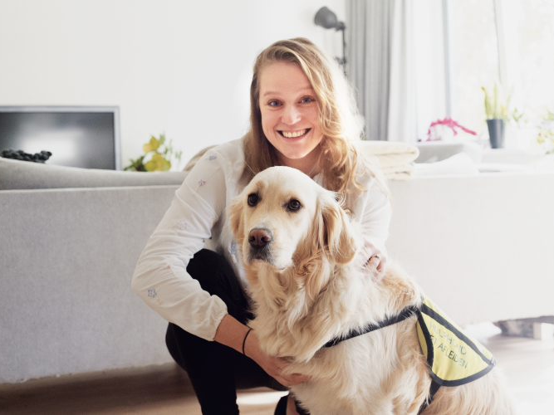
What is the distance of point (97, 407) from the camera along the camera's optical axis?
2195 mm

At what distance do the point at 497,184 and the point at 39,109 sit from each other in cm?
481

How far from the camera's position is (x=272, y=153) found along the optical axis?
1756 millimetres

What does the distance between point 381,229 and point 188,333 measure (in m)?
0.64

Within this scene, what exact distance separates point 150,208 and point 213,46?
486cm

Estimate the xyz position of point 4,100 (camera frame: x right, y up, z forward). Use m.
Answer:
(-2.79, 1.10, 5.81)

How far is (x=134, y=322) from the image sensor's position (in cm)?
215

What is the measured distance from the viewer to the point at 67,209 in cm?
208

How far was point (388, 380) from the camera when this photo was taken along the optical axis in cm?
124

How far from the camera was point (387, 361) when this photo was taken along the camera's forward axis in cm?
124

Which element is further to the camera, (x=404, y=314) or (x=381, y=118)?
(x=381, y=118)

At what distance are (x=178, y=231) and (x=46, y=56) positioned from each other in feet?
16.8

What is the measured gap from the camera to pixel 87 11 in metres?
6.05

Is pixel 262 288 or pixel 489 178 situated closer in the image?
pixel 262 288

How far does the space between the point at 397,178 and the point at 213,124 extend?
4.54 m

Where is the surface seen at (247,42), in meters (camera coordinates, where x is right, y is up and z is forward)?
(-0.36, 2.02, 6.81)

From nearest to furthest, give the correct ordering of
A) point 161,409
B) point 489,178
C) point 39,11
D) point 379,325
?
point 379,325, point 161,409, point 489,178, point 39,11

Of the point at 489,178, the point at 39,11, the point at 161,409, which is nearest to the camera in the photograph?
the point at 161,409

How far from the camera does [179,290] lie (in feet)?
4.64

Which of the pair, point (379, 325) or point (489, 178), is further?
point (489, 178)

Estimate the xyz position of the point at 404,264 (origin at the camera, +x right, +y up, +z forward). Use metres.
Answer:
(0.57, -0.26, 2.47)

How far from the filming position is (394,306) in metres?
1.27

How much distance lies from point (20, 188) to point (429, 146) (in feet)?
7.69
